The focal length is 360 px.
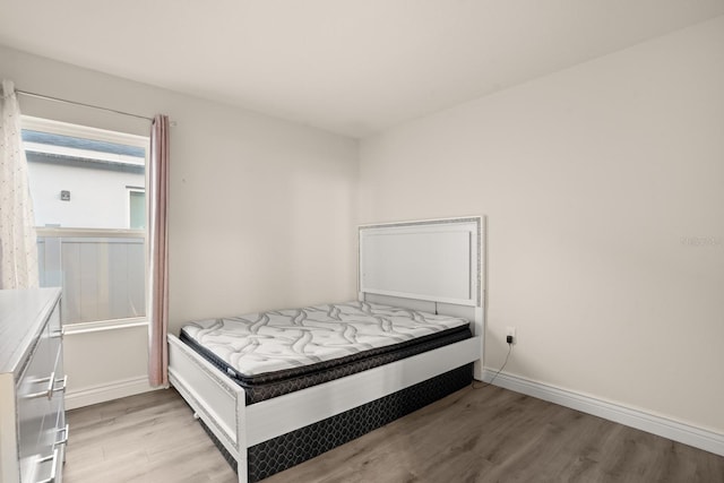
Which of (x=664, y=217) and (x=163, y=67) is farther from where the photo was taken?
(x=163, y=67)

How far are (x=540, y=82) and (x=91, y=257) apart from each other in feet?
12.1

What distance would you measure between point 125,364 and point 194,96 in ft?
7.35

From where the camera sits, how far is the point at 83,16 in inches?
79.3

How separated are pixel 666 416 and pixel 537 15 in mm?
2486

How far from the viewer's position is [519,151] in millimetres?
2855

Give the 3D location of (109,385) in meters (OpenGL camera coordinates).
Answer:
(-1.89, -1.07, -2.68)

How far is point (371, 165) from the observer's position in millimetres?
4152

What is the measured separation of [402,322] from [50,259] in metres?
2.64

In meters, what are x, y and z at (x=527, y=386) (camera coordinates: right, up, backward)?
(1.28, -1.12, -2.77)

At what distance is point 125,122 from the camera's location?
9.04 ft

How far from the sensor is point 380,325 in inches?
111

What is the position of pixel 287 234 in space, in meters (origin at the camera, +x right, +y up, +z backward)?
(-0.75, 0.07, -3.65)

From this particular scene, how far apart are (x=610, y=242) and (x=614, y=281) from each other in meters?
0.26

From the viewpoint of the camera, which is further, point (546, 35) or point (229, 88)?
point (229, 88)

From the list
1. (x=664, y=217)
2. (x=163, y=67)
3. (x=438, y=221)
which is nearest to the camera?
(x=664, y=217)

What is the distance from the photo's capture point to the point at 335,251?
160 inches

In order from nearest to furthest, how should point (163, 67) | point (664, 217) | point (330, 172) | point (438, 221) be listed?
point (664, 217) → point (163, 67) → point (438, 221) → point (330, 172)

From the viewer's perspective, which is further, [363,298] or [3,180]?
[363,298]

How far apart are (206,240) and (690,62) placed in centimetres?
359

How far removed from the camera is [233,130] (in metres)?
3.29

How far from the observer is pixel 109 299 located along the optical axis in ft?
9.30

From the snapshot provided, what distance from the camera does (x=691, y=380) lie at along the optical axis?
2098mm
